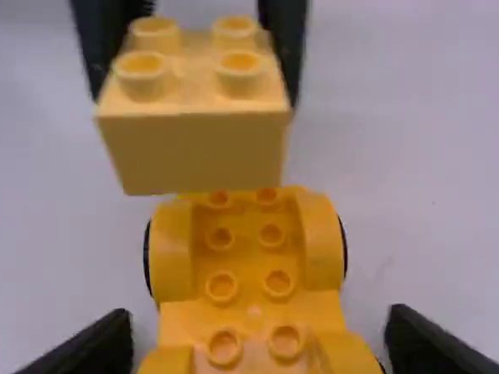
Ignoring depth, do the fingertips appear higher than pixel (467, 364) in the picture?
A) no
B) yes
B)
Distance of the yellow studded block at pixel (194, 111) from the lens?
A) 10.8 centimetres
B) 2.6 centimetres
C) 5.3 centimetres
C)
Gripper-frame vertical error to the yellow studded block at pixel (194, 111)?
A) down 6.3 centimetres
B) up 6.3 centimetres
B)
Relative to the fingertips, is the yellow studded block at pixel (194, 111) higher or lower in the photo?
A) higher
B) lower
A)
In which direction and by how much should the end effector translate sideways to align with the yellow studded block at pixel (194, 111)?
left 1.1 centimetres
